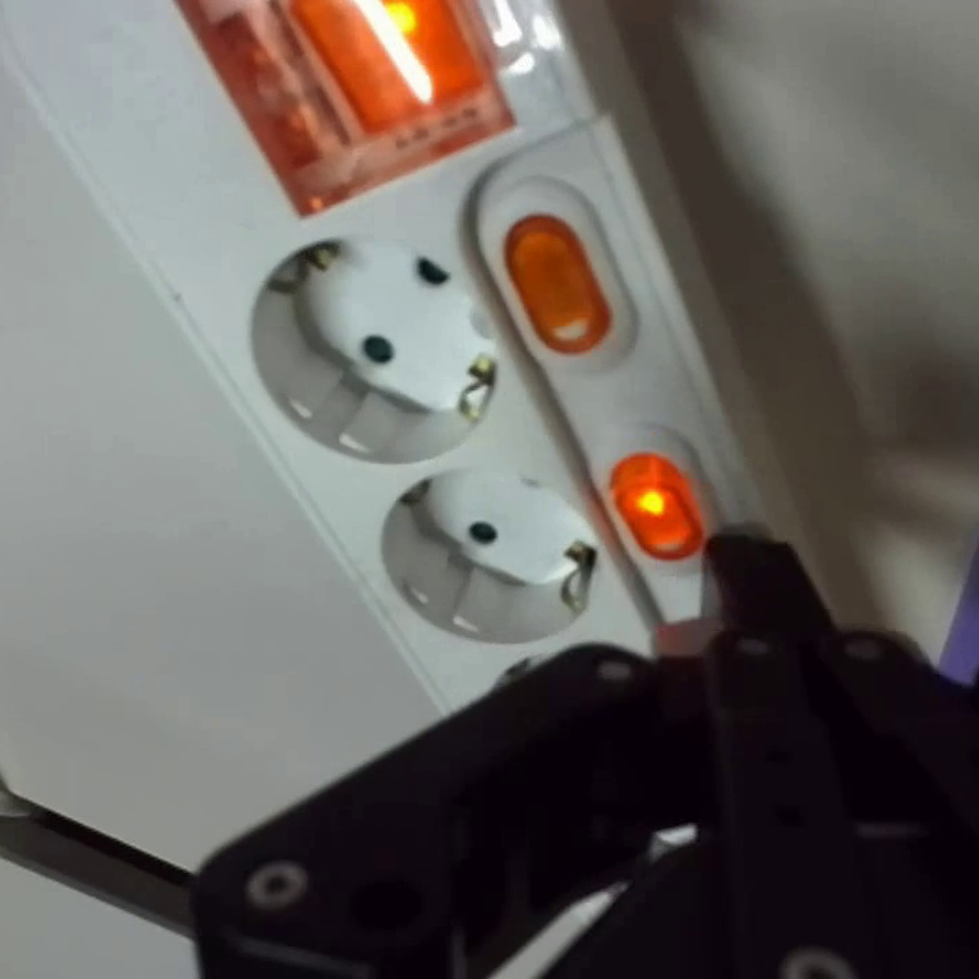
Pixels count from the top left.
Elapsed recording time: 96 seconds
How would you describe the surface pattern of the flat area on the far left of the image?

Plain, without a pattern

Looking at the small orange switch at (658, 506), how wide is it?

1.3 centimeters

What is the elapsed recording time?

The elapsed recording time is 96 seconds.

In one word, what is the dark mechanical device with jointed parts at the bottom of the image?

Gripper

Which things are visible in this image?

A white power strip with round sockets and orange switches, a black gripper, and part of a purple object are visible.

